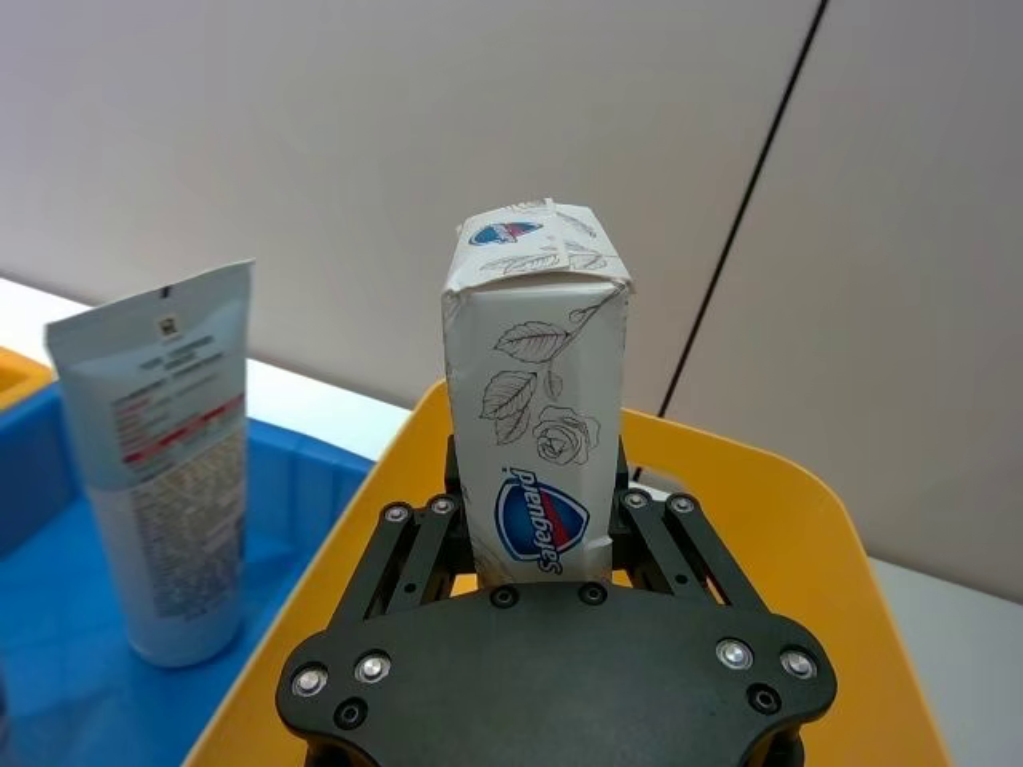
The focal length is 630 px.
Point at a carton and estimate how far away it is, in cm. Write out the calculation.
Pixel: (537, 286)
Edge pixels: (449, 392), (619, 392)
Size in pixels = 619 − 449 = 170 px
True size ≈ 3.3 cm
Distance from the camera = focal length × true size ÷ size in pixels = 630 × 3.3 ÷ 170 = 12.2 cm
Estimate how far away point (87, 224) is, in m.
0.479
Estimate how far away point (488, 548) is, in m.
0.142
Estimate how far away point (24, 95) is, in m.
0.438
